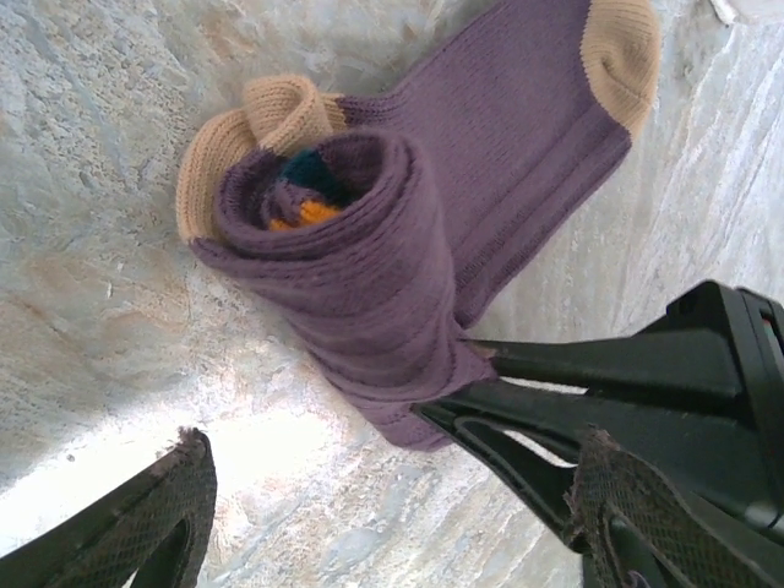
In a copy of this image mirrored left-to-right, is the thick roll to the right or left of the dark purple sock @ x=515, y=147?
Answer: Right.
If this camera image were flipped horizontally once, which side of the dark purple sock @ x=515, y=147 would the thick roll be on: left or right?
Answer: Right.
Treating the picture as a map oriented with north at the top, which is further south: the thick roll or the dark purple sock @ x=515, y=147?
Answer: The thick roll.
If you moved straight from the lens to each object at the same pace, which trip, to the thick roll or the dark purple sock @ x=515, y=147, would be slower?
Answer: The dark purple sock.
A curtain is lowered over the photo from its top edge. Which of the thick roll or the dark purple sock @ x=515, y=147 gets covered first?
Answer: The dark purple sock.
